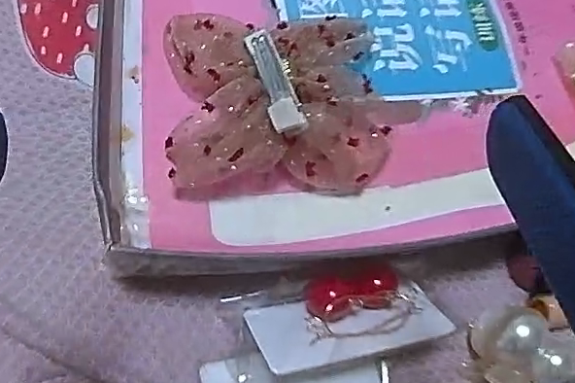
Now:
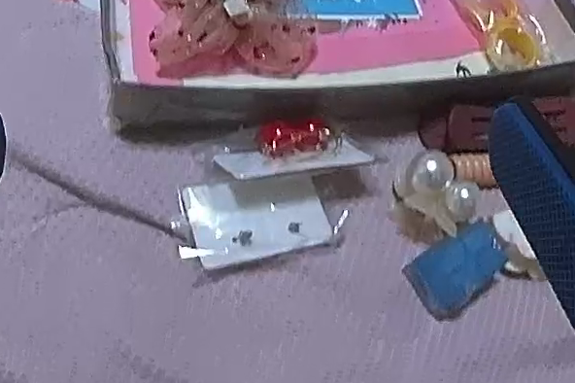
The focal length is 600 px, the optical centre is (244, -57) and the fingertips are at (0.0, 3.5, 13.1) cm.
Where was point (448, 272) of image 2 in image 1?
out of view
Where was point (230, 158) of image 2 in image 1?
[267, 325]
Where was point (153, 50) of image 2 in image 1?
[171, 159]
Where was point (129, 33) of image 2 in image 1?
[140, 128]
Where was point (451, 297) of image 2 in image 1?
out of view
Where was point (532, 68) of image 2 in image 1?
out of view
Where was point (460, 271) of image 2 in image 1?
out of view
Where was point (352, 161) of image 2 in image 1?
[426, 335]
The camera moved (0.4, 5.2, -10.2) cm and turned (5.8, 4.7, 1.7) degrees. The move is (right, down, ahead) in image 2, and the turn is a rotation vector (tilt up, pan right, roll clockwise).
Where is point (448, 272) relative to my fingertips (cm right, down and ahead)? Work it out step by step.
Same point in image 1: out of view, so can't triangulate
Estimated depth ~ 23.4 cm
Right of the camera ~ 9.4 cm
Down from the camera ~ 15.1 cm
Offset = (right, down, depth) - fingertips = (9.4, 15.1, 23.4) - (0.0, 3.5, 13.1) = (9.4, 11.6, 10.3) cm
Between the fingers? no
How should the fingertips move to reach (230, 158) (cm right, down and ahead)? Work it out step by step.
Same point in image 1: (267, 325)
Lens distortion: too large to triangulate
Estimated depth ~ 27.0 cm
Right of the camera ~ -0.6 cm
Down from the camera ~ 10.1 cm
Offset = (right, down, depth) - fingertips = (-0.6, 10.1, 27.0) - (0.0, 3.5, 13.1) = (-0.6, 6.6, 13.9) cm
Between the fingers? no
